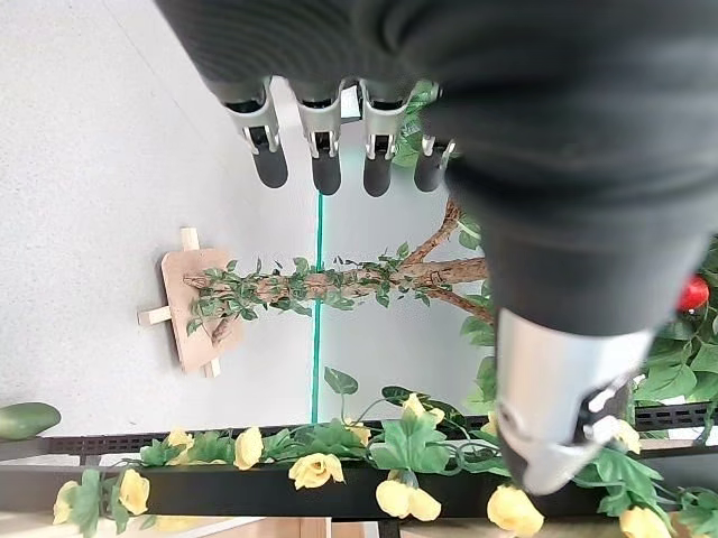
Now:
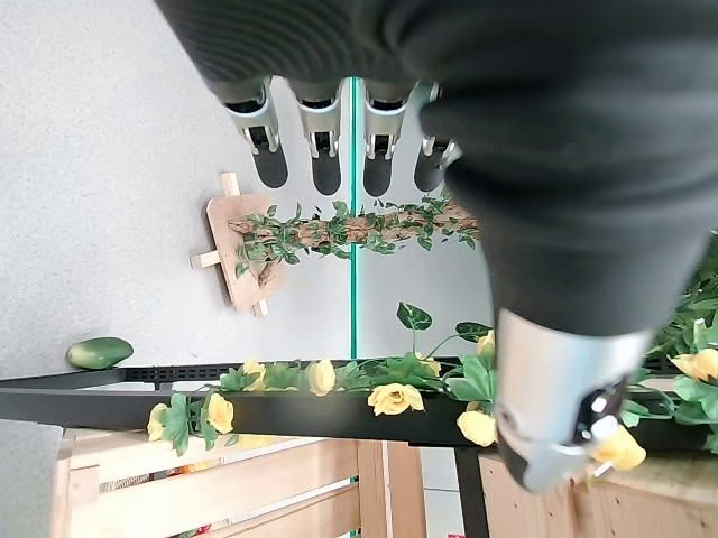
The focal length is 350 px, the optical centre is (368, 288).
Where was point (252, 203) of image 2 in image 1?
[212, 258]
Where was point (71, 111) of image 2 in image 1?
[25, 165]
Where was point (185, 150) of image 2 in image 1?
[145, 206]
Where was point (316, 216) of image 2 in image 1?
[277, 272]
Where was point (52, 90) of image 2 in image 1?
[8, 144]
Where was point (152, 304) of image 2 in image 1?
[89, 363]
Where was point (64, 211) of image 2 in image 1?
[3, 264]
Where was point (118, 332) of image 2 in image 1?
[46, 396]
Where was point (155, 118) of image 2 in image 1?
[116, 175]
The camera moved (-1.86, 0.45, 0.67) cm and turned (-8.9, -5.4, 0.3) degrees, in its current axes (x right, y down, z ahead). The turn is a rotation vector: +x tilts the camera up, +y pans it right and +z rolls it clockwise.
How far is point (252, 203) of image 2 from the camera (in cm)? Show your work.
In image 1: (212, 258)
Lens distortion: small
Corrected for the turn = (212, 258) rotated by (8.9, 5.4, -0.3) degrees = (246, 205)
Shift in x = 246 - 252 = -6 px, too small to triangulate
Depth ~ 97.0 cm
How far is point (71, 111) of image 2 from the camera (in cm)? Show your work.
In image 1: (25, 165)
Lens distortion: small
Corrected for the turn = (25, 165) rotated by (8.9, 5.4, -0.3) degrees = (64, 115)
Shift in x = 64 - 71 = -7 px, too small to triangulate
Depth ~ 63.2 cm
